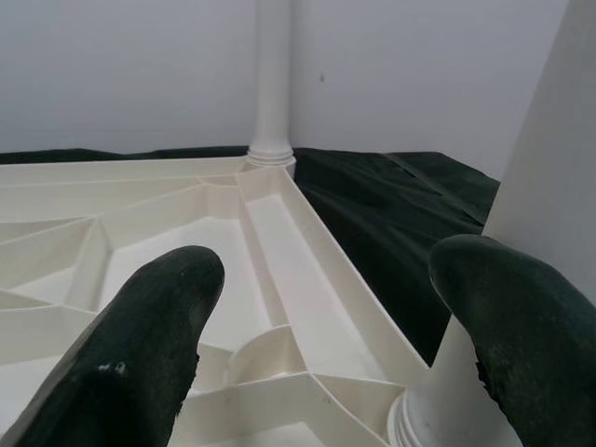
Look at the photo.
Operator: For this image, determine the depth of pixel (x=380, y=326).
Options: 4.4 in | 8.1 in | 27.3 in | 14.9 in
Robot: 8.1 in
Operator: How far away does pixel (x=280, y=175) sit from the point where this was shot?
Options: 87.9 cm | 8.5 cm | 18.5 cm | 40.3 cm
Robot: 40.3 cm
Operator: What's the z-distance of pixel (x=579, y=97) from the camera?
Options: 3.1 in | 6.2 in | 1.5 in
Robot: 3.1 in
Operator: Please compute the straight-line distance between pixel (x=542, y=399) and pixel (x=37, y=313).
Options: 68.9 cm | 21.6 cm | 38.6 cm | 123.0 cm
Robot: 21.6 cm
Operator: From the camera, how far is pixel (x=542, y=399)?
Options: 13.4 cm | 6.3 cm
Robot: 6.3 cm
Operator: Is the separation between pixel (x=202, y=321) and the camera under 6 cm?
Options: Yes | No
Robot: No
